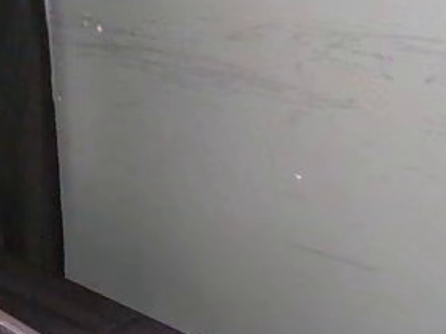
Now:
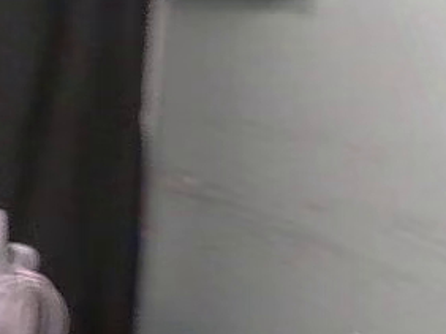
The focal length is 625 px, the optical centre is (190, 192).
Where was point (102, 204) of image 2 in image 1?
[0, 68]
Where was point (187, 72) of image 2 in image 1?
out of view
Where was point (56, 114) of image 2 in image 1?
out of view
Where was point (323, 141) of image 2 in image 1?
out of view
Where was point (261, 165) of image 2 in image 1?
out of view
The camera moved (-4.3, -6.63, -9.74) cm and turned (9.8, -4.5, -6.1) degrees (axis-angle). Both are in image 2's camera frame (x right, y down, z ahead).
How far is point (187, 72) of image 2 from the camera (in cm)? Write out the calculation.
In image 1: out of view, so can't triangulate
Depth by eye ≈ 97.9 cm
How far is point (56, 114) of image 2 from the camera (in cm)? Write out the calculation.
In image 1: out of view, so can't triangulate
Depth by eye ≈ 97.7 cm
